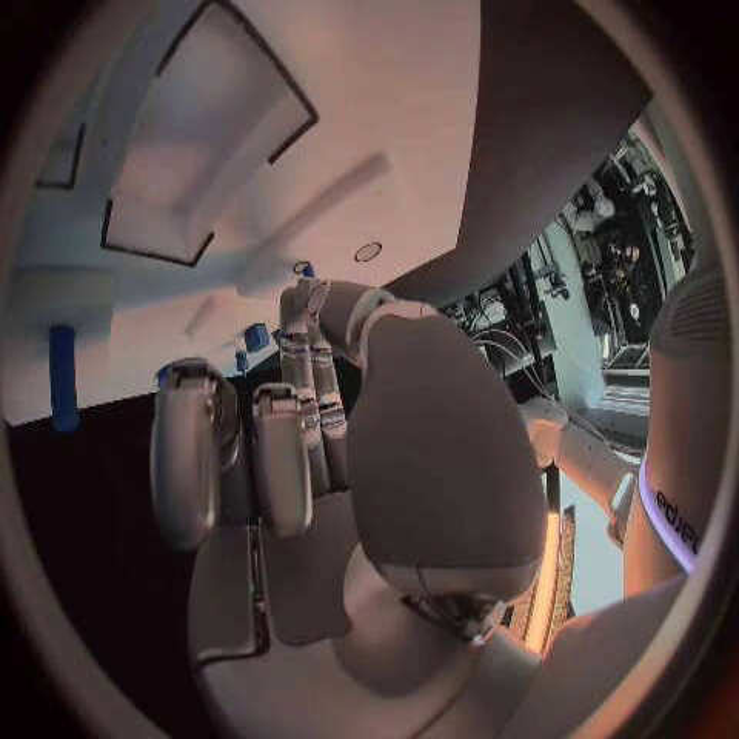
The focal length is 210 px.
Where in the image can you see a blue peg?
(62,377)

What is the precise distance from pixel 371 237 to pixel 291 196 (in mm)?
71

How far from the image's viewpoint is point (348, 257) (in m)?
0.148

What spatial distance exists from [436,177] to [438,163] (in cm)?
1.1

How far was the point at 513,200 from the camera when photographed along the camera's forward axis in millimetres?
149

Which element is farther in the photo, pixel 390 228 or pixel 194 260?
pixel 390 228

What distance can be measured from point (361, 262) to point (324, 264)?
0.035 metres

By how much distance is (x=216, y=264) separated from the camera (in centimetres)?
8.9

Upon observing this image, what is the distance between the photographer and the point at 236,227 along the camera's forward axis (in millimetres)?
76

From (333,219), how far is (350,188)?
0.019 meters

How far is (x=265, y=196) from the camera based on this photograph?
0.071m

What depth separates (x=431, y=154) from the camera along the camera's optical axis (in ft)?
0.274

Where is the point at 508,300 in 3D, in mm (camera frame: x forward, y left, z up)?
(554, -460, 174)

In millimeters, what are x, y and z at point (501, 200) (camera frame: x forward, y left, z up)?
(145, -128, 127)

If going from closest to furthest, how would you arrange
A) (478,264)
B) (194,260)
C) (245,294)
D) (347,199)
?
(194,260)
(347,199)
(245,294)
(478,264)

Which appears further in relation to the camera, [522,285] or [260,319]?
[522,285]

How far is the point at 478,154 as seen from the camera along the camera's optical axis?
9.0cm

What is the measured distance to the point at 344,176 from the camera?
81mm
